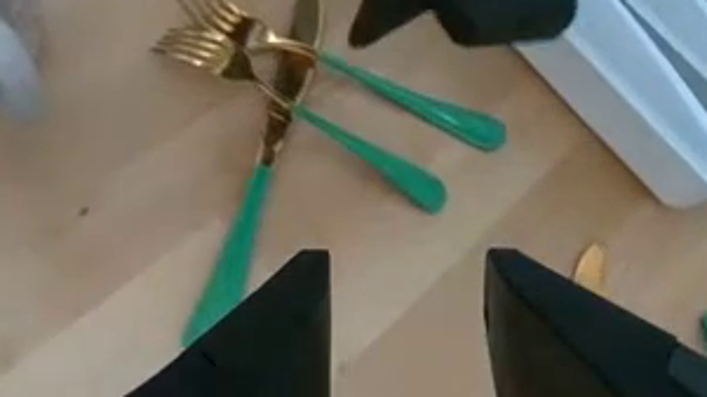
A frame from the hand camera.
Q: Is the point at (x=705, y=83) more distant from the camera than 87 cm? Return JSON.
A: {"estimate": false}
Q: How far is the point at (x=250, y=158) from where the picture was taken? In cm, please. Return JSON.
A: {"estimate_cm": 38.3}
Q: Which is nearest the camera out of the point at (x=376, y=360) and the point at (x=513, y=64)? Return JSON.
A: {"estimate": "point at (x=376, y=360)"}
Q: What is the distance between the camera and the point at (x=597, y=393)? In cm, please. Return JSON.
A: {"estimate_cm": 7.1}
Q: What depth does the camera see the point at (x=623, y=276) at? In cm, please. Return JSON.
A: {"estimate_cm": 40.8}
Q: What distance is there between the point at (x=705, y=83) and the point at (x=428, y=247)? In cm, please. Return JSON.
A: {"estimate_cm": 22.5}
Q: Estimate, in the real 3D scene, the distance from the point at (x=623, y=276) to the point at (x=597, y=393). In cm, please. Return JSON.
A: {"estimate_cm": 35.8}
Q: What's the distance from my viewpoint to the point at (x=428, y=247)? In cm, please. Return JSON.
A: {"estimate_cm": 38.7}
